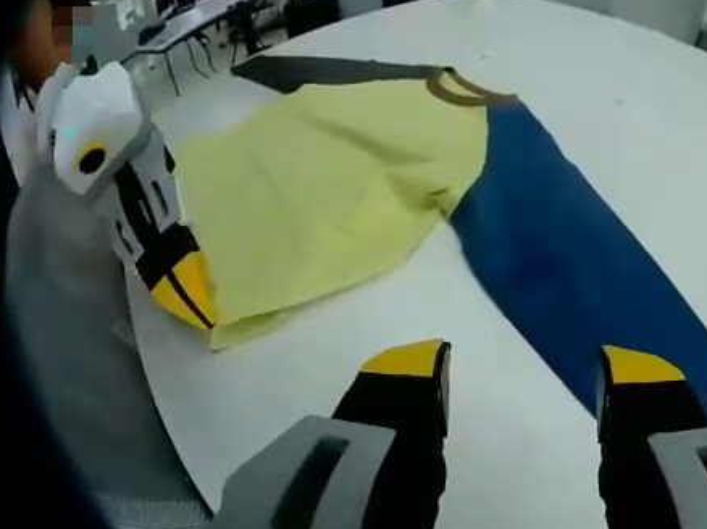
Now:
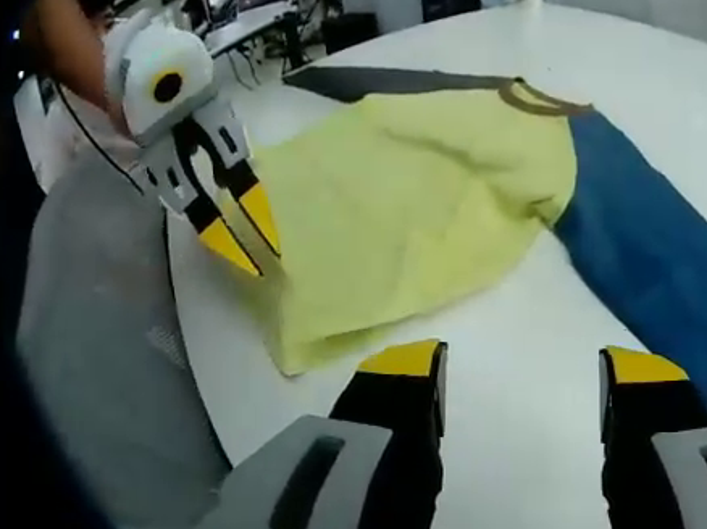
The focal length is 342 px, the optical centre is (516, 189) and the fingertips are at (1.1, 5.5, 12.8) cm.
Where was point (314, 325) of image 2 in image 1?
[232, 308]
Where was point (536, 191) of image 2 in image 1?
[436, 182]
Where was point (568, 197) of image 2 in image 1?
[466, 188]
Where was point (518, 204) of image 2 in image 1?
[418, 194]
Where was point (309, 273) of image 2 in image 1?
[227, 258]
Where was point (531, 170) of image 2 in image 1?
[439, 161]
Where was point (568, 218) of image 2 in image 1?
[464, 209]
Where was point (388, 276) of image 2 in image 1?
[295, 262]
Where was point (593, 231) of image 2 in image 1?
[489, 223]
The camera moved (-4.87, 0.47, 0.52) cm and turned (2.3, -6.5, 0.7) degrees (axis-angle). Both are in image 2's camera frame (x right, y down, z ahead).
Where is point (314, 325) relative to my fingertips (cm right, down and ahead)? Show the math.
Match in image 1: (232, 308)
Lens distortion: too large to triangulate
Depth ~ 18.2 cm
Right of the camera ~ -13.2 cm
Down from the camera ~ 8.9 cm
Offset = (right, down, depth) - fingertips = (-13.2, 8.9, 18.2) - (1.1, 5.5, 12.8) = (-14.3, 3.4, 5.4) cm
Between the fingers? no
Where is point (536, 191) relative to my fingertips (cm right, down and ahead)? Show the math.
Match in image 1: (436, 182)
Lens distortion: small
Corrected for the turn = (436, 182) rotated by (-2.3, 6.5, -0.7) degrees = (476, 196)
Parallax in x = 476 - 536 = -60 px
Pixels from centre = 476 - 516 = -40 px
Depth = (focal length * move right - pixels from centre * move ahead) / parallax = (342 * (-4.87) - (-40) * 0.52) / (-60) = (-1665.54 - (-20.8)) / (-60) = -1644.74 / (-60) = 27.4 cm
Right of the camera = (x - centre x) * depth / focal length = (536 - 516) * 27.4 / 342 = 1.6 cm
Down from the camera = (y - centre y) * depth / focal length = (191 - 189) * 27.4 / 342 = 0.2 cm
Offset = (right, down, depth) - fingertips = (1.6, 0.2, 27.4) - (1.1, 5.5, 12.8) = (0.5, -5.3, 14.6) cm
Between the fingers? no
